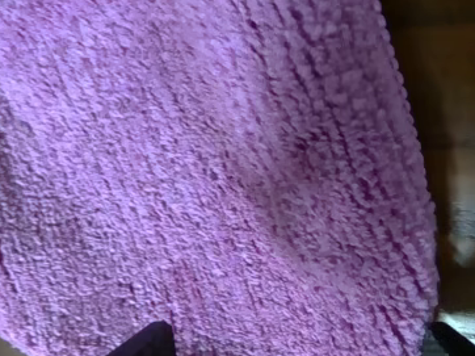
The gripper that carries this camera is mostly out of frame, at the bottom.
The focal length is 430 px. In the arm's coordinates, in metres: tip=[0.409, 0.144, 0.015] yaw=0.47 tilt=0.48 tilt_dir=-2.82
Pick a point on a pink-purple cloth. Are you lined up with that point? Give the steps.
Pink-purple cloth: at (150, 160)
Going straight down, the gripper lands at: (325, 312)
Gap right in the picture ≈ -0.061 m
Gap up in the picture ≈ 0.031 m
Picture right, in the arm's axes = (cos(yaw), sin(yaw)) = (cos(0.47), sin(0.47)) = (0.892, 0.453)
Picture up, in the arm's axes = (-sin(yaw), cos(yaw)) = (-0.453, 0.892)
Move = gap right * picture right + gap up * picture up = -0.061 * (0.892, 0.453) + 0.031 * (-0.453, 0.892) = (-0.068, 0.000) m
New position = tip + move = (0.409, 0.144) + (-0.068, 0.000) = (0.341, 0.144) m
Length of the move = sqrt((-0.068)^2 + 0.000^2) = 0.068 m
Lined up (within 0.02 m)? 0.068 >= 0.02, so no
